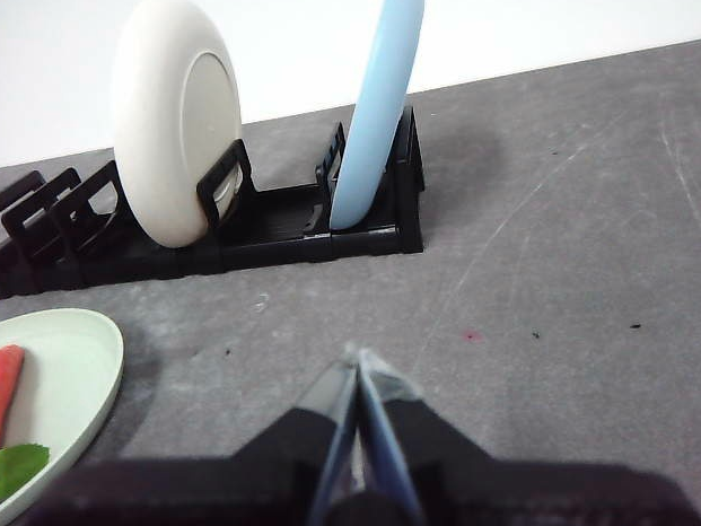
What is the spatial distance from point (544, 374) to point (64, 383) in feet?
1.01

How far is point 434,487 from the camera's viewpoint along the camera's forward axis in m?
0.06

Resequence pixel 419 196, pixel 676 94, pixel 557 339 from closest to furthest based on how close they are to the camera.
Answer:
pixel 557 339
pixel 419 196
pixel 676 94

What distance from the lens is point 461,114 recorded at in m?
0.62

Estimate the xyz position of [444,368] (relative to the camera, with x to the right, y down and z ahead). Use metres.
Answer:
(0.054, 0.061, 0.291)

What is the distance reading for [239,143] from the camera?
47.1 centimetres

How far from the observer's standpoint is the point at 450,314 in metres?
0.33

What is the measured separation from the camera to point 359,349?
0.32m

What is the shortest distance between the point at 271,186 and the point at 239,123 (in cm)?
10.5

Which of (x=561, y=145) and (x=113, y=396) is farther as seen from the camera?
(x=561, y=145)

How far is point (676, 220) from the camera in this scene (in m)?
0.35

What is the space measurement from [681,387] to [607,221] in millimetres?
157

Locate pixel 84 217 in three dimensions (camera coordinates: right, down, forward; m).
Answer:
(-0.247, -0.042, 0.478)

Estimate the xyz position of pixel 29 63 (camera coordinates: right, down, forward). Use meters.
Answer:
(-0.479, -0.298, 0.770)

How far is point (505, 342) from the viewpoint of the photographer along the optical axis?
29.7 centimetres

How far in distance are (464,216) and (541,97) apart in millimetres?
279

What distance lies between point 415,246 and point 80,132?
676mm

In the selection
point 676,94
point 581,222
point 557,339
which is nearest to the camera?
point 557,339

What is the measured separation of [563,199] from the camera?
41.0 centimetres

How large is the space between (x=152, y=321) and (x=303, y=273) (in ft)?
0.40

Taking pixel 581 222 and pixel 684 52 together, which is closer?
pixel 581 222

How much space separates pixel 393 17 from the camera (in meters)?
0.29

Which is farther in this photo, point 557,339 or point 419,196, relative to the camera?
point 419,196
